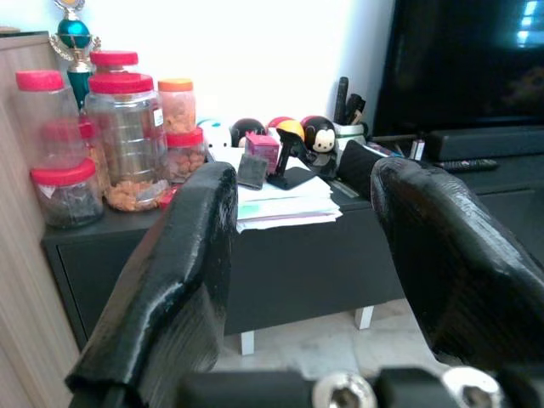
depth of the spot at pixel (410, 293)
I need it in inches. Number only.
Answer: 3.1
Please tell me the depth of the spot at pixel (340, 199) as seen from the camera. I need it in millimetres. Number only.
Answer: 794
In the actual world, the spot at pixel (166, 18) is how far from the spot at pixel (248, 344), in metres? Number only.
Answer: 0.913
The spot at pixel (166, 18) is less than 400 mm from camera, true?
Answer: no
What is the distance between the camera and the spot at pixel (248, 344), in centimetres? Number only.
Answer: 101.3
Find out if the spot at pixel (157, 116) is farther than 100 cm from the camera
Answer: no
